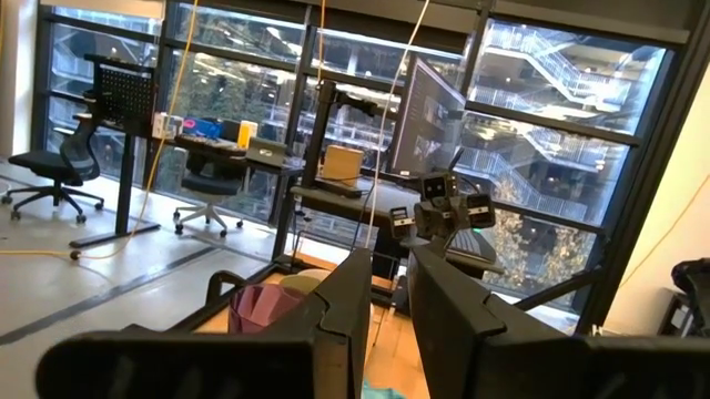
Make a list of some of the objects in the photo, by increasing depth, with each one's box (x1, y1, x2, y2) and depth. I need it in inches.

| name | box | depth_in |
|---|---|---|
| purple cup | [229, 284, 305, 334] | 15.4 |
| computer monitor | [389, 54, 466, 175] | 49.2 |
| cardboard box | [322, 145, 364, 187] | 56.8 |
| gray laptop | [246, 137, 287, 167] | 82.9 |
| black pegboard | [87, 55, 155, 137] | 86.6 |
| yellow container | [237, 121, 258, 149] | 88.2 |
| blue bag | [183, 116, 223, 140] | 98.6 |
| black office chair | [1, 94, 104, 224] | 115.0 |
| black office chair | [173, 152, 247, 237] | 132.2 |

